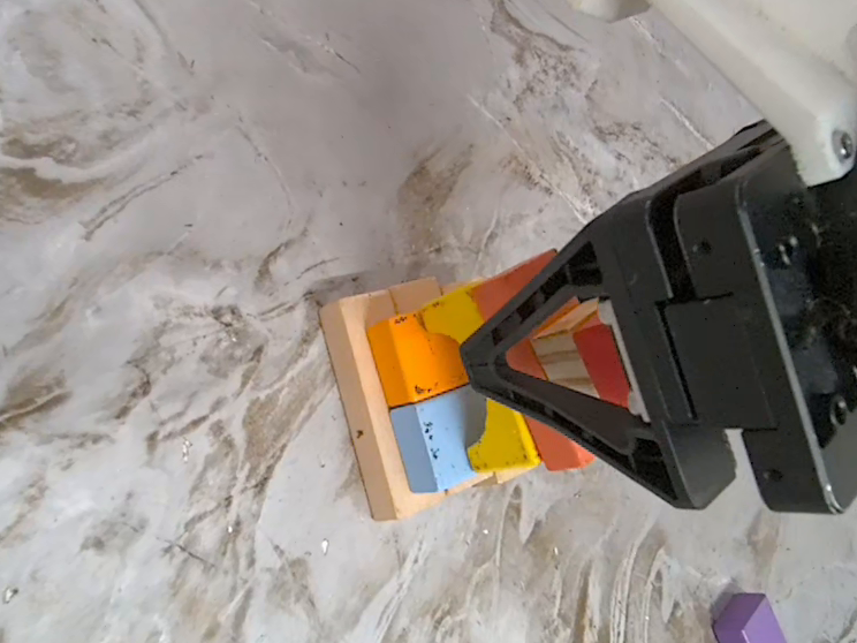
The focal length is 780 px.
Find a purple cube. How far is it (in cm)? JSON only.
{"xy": [746, 625], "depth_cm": 36.4}
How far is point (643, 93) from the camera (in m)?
0.44
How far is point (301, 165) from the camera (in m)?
0.30
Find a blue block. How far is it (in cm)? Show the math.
Position in the image: (439, 423)
Endpoints: (433, 398), (460, 483)
Span in pixels = √((460 − 433)² + (483 − 398)²) = 89 px
True span ≈ 2.9 cm
Depth = focal length × true span ÷ span in pixels = 780 × 2.9 ÷ 89 = 25.4 cm
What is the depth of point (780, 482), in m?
0.16
